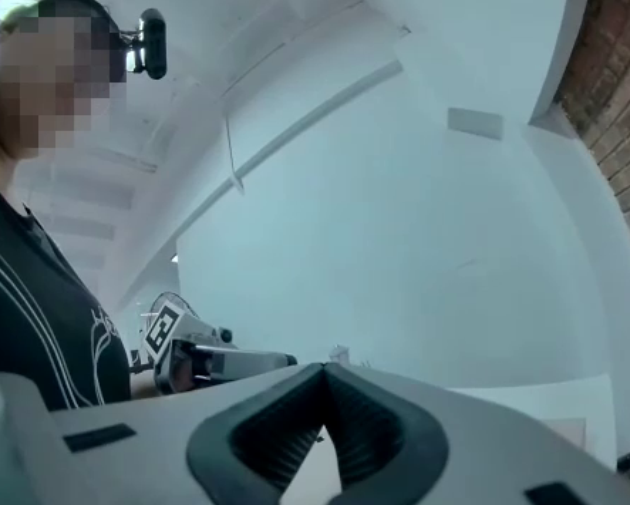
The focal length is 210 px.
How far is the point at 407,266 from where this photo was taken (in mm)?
810

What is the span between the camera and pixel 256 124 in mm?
1353

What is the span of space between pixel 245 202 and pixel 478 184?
1.299 m

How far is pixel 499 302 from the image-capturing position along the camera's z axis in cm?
60.5

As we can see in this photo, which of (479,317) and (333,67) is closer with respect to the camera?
(479,317)

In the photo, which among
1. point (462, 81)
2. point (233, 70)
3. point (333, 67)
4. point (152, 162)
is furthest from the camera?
point (152, 162)

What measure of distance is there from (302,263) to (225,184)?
0.904 meters

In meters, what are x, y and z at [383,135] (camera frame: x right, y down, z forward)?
(0.319, -0.557, 0.918)

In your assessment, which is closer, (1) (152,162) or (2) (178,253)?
(2) (178,253)

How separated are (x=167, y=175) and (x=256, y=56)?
1.611 metres

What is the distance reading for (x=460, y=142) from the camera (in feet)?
2.387

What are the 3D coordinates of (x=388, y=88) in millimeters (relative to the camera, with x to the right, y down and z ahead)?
(373, -855, 920)

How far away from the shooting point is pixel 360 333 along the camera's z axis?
88.3 cm

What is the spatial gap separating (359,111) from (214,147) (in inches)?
49.79

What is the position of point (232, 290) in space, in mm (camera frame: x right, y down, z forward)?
(-540, 251, 1361)

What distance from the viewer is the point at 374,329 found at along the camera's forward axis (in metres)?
0.851

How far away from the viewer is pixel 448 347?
26.99 inches

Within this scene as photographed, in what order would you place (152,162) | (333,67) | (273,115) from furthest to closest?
(152,162) → (273,115) → (333,67)

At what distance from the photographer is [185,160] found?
1.933 meters

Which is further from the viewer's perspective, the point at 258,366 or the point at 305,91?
the point at 305,91

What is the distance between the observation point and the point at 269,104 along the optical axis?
1.315 meters

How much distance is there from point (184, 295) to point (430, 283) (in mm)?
1888

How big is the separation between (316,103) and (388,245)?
0.917 metres
